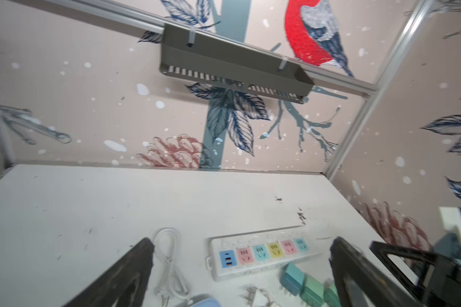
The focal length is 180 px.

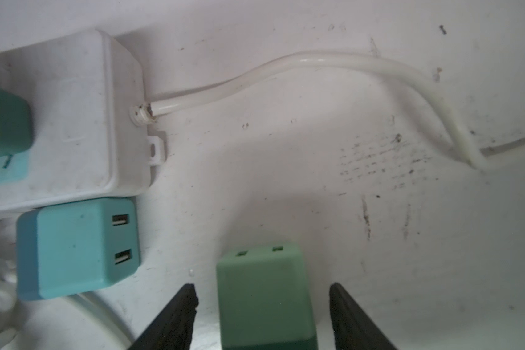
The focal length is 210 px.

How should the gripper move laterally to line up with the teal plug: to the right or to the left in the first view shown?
right

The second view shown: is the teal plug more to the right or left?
left

